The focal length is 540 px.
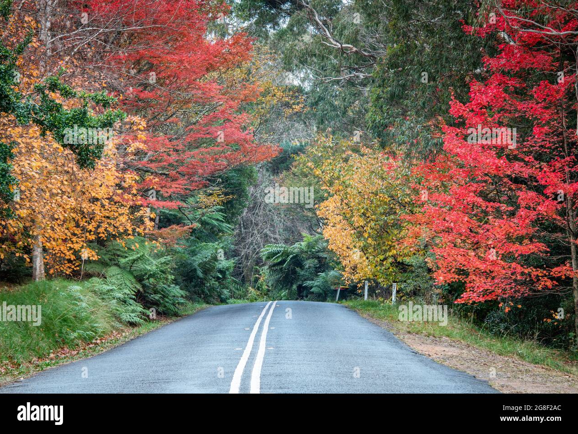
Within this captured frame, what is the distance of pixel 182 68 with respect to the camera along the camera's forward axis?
1825 centimetres

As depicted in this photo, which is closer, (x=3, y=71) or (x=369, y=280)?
(x=3, y=71)

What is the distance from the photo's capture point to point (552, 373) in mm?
10287

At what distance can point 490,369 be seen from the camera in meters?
9.58

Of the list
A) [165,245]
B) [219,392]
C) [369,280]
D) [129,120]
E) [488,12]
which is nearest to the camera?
[219,392]

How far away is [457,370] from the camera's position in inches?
363

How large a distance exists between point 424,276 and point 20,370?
13687mm

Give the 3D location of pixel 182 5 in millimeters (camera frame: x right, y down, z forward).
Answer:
(-3323, -6597, 16845)

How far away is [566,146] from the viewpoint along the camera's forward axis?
1319 cm

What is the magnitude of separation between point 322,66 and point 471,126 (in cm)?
1337

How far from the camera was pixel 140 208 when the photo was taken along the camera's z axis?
1902 centimetres

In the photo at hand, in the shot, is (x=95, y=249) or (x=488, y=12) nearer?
(x=488, y=12)

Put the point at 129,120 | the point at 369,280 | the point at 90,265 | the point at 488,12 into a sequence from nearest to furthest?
the point at 488,12, the point at 129,120, the point at 90,265, the point at 369,280

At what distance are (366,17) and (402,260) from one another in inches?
380

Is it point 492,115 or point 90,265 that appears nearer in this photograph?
point 492,115

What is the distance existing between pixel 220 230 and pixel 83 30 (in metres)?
19.4

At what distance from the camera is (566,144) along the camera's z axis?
14.0m

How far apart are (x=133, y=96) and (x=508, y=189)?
12109mm

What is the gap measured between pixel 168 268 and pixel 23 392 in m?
13.7

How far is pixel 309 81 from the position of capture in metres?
32.0

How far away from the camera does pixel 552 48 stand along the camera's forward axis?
13.9 m

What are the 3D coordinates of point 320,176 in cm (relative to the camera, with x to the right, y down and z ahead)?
(136, -174, 2344)
